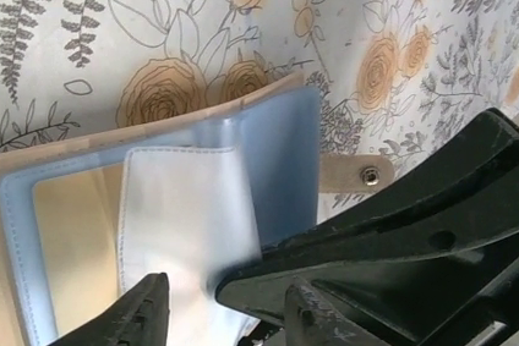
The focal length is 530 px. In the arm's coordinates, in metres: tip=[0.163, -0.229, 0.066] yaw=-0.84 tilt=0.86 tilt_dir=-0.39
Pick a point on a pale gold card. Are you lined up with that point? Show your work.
Pale gold card: pixel (75, 197)
Going straight down, the gripper lands at: (150, 240)
Error right in the picture ≈ -0.018 m
Error up in the picture ≈ 0.020 m
Picture right, in the arm's axes = (cos(yaw), sin(yaw)) = (cos(-0.84), sin(-0.84)) = (0.667, -0.745)
Picture up, in the arm's axes = (-sin(yaw), cos(yaw)) = (0.745, 0.667)
Move = error right * picture right + error up * picture up = -0.018 * (0.667, -0.745) + 0.020 * (0.745, 0.667) = (0.003, 0.027) m
Goal = tip + move = (0.163, -0.229) + (0.003, 0.027) = (0.166, -0.202) m
Length of the move = sqrt(0.003^2 + 0.027^2) = 0.027 m
Lined up (within 0.02 m)? 0.027 >= 0.02, so no
